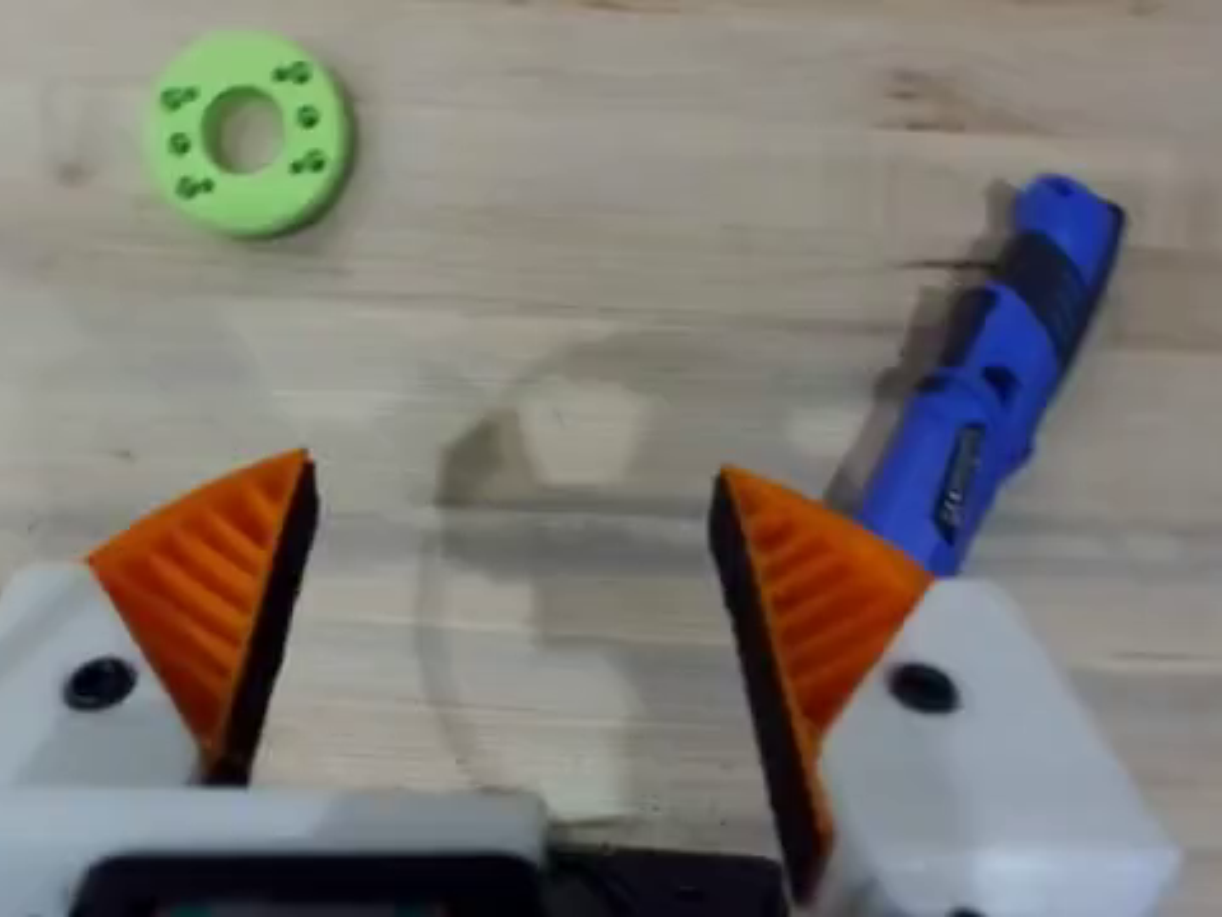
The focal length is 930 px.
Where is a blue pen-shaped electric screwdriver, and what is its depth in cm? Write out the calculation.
Pixel: (989, 383)
Opposite edges: (942, 342), (1049, 401)
Span in pixels = √((1049 - 942)² + (401 - 342)²) = 122 px
Physical span ≈ 4.7 cm
Depth = focal length · physical span / span in pixels = 930 · 4.7 / 122 = 35.8 cm
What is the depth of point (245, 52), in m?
0.40
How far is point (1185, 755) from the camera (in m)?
0.42
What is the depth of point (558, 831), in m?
0.43
